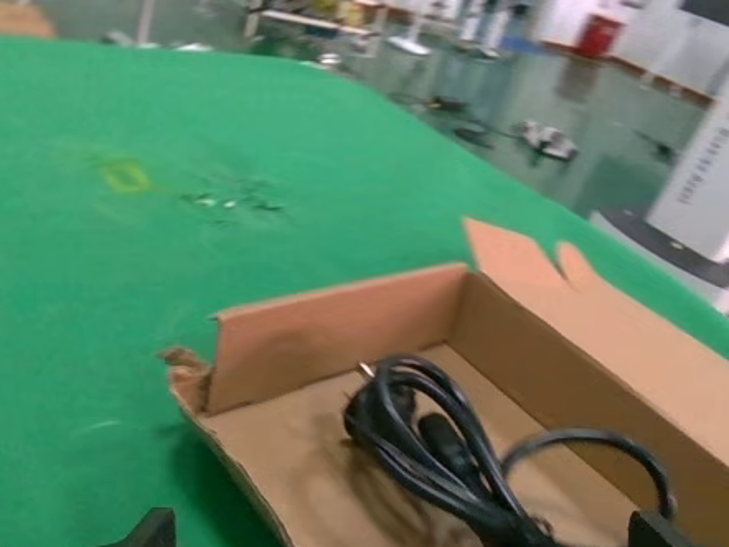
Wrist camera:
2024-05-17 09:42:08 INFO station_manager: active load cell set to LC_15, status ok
Which one is farther, camera-wise: the spot at (668,305) or the spot at (103,409)? spot at (668,305)
The spot at (40,81) — depth, in inches? Roughly is fine. Leave out the unit. 22
Report the depth value at the point @ (315,338). Report lengths in inches. Roughly is fine. Leave out the unit. 13
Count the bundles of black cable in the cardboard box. One bundle
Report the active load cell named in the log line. LC_15
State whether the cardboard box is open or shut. The cardboard box is open.
What's the range from the camera to the spot at (531,114), in inches? Roughly is fine. Leave out the unit. 182
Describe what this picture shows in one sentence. A cardboard box holding a coiled black cable sits on a green surface, with a blurry, cluttered room in the background.
